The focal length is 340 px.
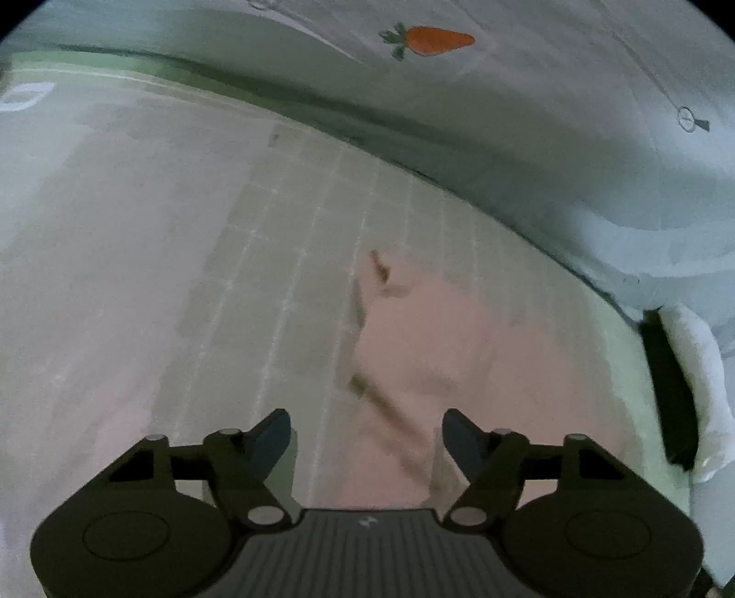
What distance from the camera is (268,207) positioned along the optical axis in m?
0.23

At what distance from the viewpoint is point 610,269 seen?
1.363 ft

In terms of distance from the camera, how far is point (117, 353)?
0.15 m

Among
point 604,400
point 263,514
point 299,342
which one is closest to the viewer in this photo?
point 263,514

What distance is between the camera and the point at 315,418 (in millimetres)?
184

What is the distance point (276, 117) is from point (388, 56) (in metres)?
0.12

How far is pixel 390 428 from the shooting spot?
19.6 centimetres

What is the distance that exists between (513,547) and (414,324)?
19.9cm

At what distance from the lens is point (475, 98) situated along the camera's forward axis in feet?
0.81

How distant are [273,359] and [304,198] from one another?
0.449 feet

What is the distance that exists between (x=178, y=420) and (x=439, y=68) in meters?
0.32

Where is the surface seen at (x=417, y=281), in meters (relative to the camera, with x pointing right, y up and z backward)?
(0.036, 0.037, -0.265)

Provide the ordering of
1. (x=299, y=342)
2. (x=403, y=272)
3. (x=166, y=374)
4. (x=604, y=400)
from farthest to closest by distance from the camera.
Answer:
(x=604, y=400)
(x=403, y=272)
(x=299, y=342)
(x=166, y=374)

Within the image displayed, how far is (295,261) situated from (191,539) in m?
0.20

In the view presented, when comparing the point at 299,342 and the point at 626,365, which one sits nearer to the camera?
the point at 299,342

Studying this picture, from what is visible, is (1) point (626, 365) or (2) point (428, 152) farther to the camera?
(1) point (626, 365)

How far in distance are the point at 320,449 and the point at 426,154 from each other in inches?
11.75

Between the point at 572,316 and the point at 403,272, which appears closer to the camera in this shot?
the point at 403,272

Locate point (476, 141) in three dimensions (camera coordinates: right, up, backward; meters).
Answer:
(0.104, 0.187, -0.294)

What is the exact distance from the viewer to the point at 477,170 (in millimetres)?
328

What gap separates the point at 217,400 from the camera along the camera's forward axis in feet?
0.54

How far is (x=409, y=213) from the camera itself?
301 mm

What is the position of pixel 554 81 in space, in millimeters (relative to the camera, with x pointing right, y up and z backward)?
(159, 217, -208)
